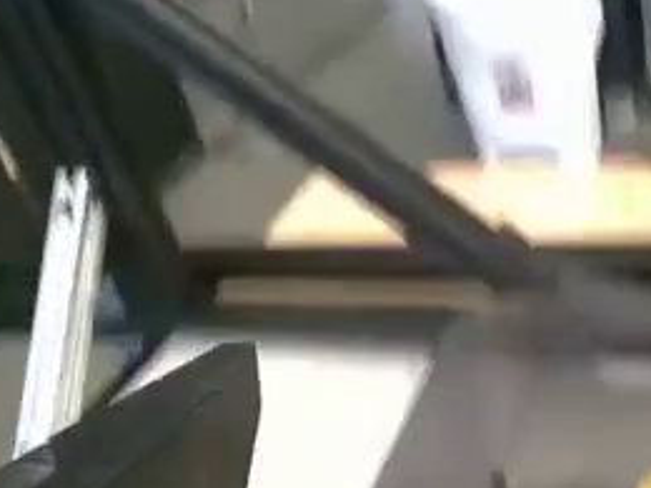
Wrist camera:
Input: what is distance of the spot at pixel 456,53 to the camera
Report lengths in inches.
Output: 86.5 inches
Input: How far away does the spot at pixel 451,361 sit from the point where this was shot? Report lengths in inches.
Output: 9.8 inches
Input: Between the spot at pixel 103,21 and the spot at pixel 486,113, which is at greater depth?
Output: the spot at pixel 486,113
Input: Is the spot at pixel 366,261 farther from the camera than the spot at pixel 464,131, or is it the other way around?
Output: the spot at pixel 464,131
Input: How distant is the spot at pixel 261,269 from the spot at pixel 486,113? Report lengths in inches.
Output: 73.8 inches
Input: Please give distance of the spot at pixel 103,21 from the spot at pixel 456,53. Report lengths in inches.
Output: 76.2 inches
